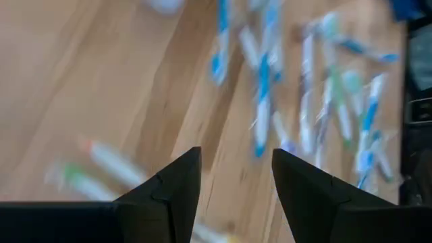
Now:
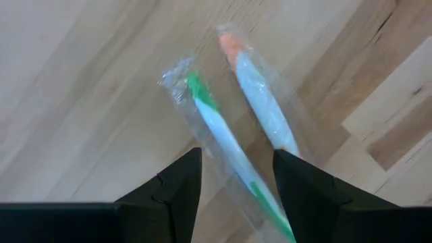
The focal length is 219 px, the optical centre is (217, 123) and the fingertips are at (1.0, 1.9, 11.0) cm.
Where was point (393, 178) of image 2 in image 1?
[214, 179]
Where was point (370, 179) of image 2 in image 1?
[203, 183]
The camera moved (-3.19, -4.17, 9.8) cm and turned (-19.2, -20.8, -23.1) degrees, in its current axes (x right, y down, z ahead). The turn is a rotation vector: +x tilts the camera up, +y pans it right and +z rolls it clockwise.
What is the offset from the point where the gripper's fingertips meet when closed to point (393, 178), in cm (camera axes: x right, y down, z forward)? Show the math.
Same point in image 1: (214, 179)
Lens distortion: small
Without the rotation = (214, 179) rotated by (19.2, 20.8, 23.1) degrees = (286, 117)
Parallax in x = 286 - 393 = -107 px
Pixels from centre = 286 - 217 = 69 px
Depth = (focal length * move right - pixels from centre * move ahead) / parallax = (219 * (-3.19) - 69 * 9.8) / (-107) = (-698.61 - 676.2) / (-107) = -1374.81 / (-107) = 12.8 cm
Right of the camera = (x - centre x) * depth / focal length = (393 - 217) * 12.8 / 219 = 10.3 cm
Down from the camera = (y - centre y) * depth / focal length = (178 - 123) * 12.8 / 219 = 3.2 cm
From the fingertips = (right, down, depth) - fingertips = (10.3, 3.2, 12.8) - (1.0, 1.9, 11.0) = (9.3, 1.3, 1.8) cm
If I closed now, would that point be between the fingertips? no
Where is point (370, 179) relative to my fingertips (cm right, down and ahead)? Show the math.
Same point in image 1: (203, 183)
Lens distortion: small
Without the rotation = (203, 183) rotated by (19.2, 20.8, 23.1) degrees = (274, 116)
Parallax in x = 274 - 370 = -96 px
Pixels from centre = 274 - 217 = 57 px
Depth = (focal length * move right - pixels from centre * move ahead) / parallax = (219 * (-3.19) - 57 * 9.8) / (-96) = (-698.61 - 558.6) / (-96) = -1257.21 / (-96) = 13.1 cm
Right of the camera ~ 9.3 cm
Down from the camera ~ 3.4 cm
From the fingertips = (right, down, depth) - fingertips = (9.3, 3.4, 13.1) - (1.0, 1.9, 11.0) = (8.3, 1.5, 2.1) cm
If I closed now, would that point be between the fingertips? no
